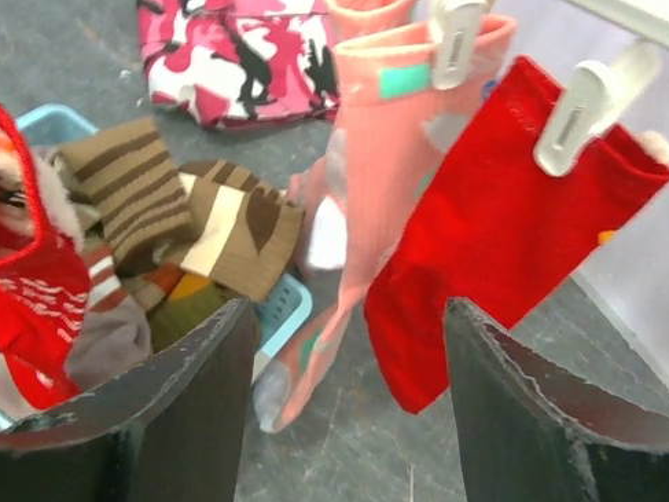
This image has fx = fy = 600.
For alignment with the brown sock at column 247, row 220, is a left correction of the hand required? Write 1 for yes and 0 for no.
1
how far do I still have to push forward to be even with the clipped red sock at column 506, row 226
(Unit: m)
0.084 m
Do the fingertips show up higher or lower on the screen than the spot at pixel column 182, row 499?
higher
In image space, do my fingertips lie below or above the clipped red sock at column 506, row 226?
below
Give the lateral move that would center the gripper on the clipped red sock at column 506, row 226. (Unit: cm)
right 6.6 cm
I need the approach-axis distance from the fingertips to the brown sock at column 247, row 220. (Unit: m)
0.207 m
